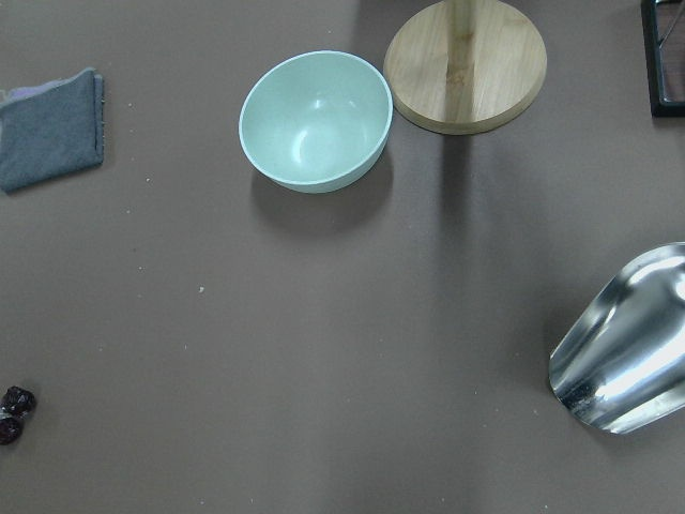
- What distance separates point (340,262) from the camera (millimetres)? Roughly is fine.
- Approx. 431 mm
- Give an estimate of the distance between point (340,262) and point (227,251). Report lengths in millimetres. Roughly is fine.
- Approx. 109 mm
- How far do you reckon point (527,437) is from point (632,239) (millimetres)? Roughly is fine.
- Approx. 175 mm
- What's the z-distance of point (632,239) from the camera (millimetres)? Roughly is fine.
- Approx. 390 mm
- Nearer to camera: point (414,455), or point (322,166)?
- Point (414,455)
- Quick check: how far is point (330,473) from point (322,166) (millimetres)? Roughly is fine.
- Approx. 260 mm
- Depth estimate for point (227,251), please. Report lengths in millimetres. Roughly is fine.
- Approx. 457 mm
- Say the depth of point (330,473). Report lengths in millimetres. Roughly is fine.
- Approx. 377 mm
